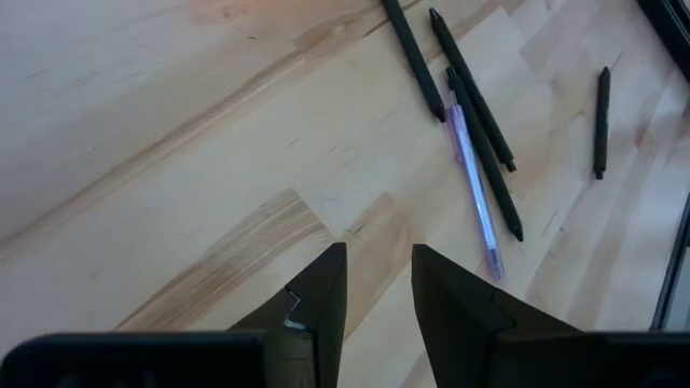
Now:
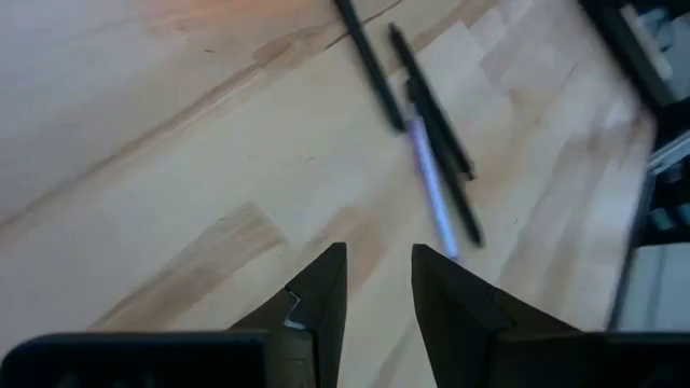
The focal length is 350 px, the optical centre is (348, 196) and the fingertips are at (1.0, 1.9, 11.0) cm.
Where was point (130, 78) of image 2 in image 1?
[177, 65]
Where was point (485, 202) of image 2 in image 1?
[522, 195]
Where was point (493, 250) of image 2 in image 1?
[530, 244]
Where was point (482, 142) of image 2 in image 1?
[521, 135]
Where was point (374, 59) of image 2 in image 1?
[414, 46]
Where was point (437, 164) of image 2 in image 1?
[474, 152]
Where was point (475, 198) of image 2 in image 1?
[514, 190]
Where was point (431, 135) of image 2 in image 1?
[470, 124]
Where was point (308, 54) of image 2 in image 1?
[348, 41]
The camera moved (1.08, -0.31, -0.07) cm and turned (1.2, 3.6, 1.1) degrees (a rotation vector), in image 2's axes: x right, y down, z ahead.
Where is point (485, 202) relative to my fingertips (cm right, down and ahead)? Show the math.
In image 1: (522, 195)
Lens distortion: small, but the shift is too small to rely on once the turn is undone
Estimated depth ≈ 29.9 cm
Right of the camera = (x − centre x) × depth / focal length = (485 − 348) × 29.9 / 350 = 11.7 cm
Down from the camera = (y − centre y) × depth / focal length = (202 − 196) × 29.9 / 350 = 0.5 cm
From the fingertips = (right, down, depth) − fingertips = (11.7, 0.5, 29.9) − (1.0, 1.9, 11.0) = (10.7, -1.4, 18.9) cm
Between the fingers? no
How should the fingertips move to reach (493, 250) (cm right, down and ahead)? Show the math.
In image 1: (530, 244)
Lens distortion: small, but the shift is too small to rely on once the turn is undone
Estimated depth ≈ 28.8 cm
Right of the camera = (x − centre x) × depth / focal length = (493 − 348) × 28.8 / 350 = 11.9 cm
Down from the camera = (y − centre y) × depth / focal length = (250 − 196) × 28.8 / 350 = 4.4 cm
From the fingertips = (right, down, depth) − fingertips = (11.9, 4.4, 28.8) − (1.0, 1.9, 11.0) = (10.9, 2.5, 17.8) cm
Between the fingers? no
